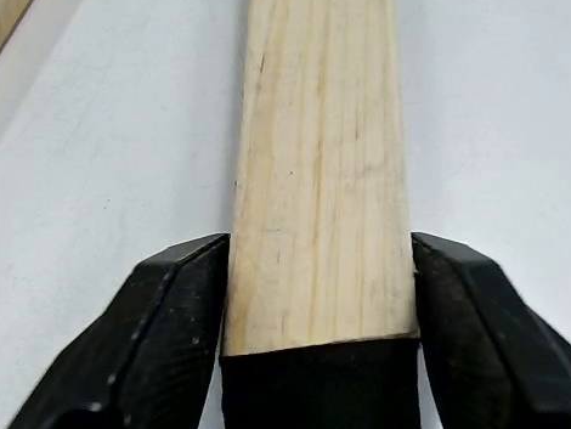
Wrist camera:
How long would a straight line from the leg located at (320, 114) to the spot at (329, 26) be, in centimetres? Round it. 3 centimeters
the camera and the leg located at (320, 114) less than 7 centimeters apart? Return a boolean. false
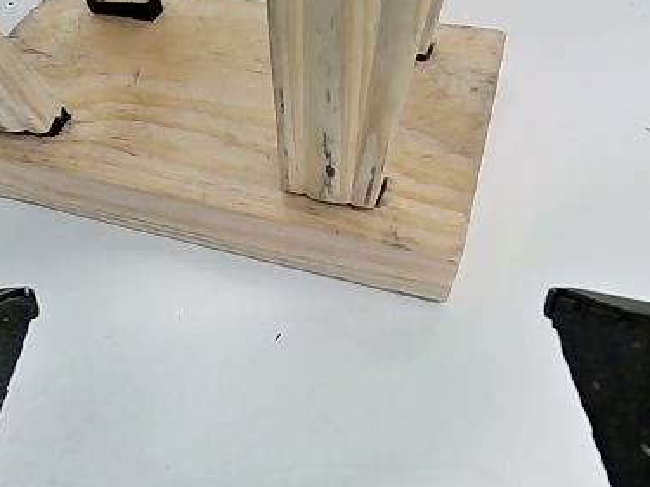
How long would a straight line from the spot at (40, 172) to the spot at (80, 444) be, in centimetres? Round it. 11 centimeters
the camera and the spot at (49, 23) less than 40 centimeters apart? Return a boolean. true
